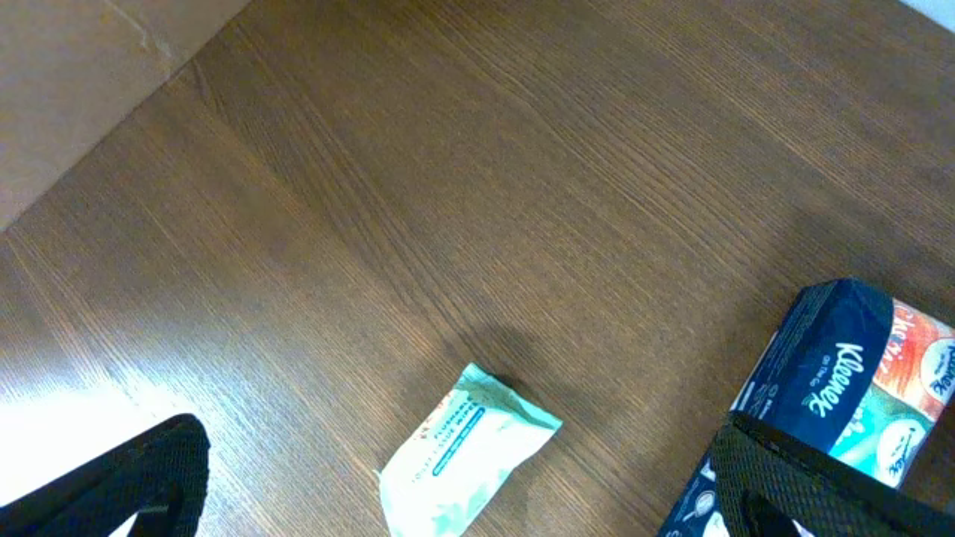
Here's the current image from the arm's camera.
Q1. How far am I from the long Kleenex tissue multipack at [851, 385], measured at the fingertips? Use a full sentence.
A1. The long Kleenex tissue multipack at [851, 385] is located 26.0 centimetres from the end effector's fingertips.

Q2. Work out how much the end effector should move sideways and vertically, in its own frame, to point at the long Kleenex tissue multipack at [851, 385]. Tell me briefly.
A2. You'd move 20.1 centimetres right and 9.7 centimetres down.

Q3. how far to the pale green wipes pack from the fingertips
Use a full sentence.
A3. Measured at the fingertips, my distance to the pale green wipes pack is 20.3 centimetres.

